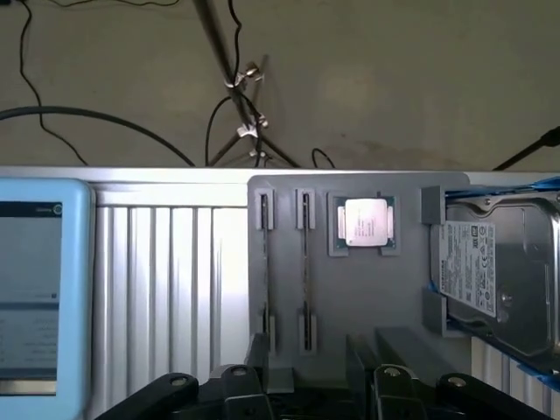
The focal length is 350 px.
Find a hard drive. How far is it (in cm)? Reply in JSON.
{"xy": [494, 271], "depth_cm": 22.1}
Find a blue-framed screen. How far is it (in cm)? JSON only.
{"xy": [35, 290], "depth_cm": 29.3}
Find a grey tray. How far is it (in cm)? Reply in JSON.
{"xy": [367, 297], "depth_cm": 31.8}
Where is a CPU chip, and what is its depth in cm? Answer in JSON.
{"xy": [365, 221], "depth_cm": 30.5}
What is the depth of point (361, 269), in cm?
31.8
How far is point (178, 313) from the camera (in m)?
0.326
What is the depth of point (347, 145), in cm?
119.0
